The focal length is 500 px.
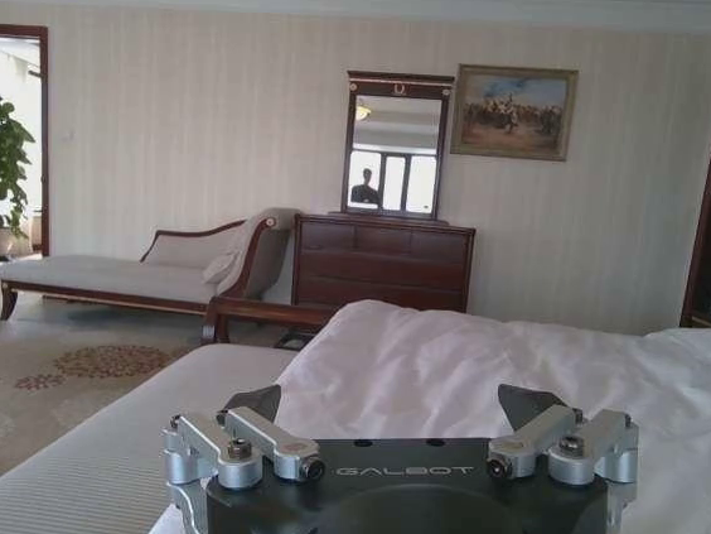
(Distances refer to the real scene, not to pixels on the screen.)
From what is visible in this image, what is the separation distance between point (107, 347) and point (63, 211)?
5.216 feet

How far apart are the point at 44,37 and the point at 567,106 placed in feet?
12.658

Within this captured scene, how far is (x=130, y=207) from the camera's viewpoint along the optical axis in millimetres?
3854

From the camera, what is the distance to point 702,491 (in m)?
0.654

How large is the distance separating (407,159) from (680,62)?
1.924 metres

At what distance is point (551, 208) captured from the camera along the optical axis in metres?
3.518

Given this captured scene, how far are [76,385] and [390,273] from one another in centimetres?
184.6

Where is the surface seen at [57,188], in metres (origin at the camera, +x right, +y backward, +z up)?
(-2.321, -3.900, 0.608)

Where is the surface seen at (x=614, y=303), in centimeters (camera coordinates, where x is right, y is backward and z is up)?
(186.5, -353.2, -26.4)

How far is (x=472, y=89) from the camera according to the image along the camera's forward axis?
3.485 meters

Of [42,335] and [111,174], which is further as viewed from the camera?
[111,174]

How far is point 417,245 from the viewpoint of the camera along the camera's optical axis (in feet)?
10.429

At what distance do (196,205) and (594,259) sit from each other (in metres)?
2.956

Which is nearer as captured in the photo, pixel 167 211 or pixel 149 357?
pixel 149 357

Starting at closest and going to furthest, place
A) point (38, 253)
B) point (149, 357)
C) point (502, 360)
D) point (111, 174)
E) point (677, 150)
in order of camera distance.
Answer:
point (502, 360), point (149, 357), point (677, 150), point (111, 174), point (38, 253)

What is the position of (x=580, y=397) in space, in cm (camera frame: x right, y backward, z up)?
(45.2, -98.2, -26.1)

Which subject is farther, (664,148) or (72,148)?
(72,148)

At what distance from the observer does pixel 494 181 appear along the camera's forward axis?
3.543 metres

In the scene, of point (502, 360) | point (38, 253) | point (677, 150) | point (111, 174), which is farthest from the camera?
point (38, 253)

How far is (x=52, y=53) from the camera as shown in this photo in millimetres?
3798

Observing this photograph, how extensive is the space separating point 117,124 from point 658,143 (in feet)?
12.823

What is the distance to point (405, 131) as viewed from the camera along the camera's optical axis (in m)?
3.535

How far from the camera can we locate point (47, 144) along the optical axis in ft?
12.707
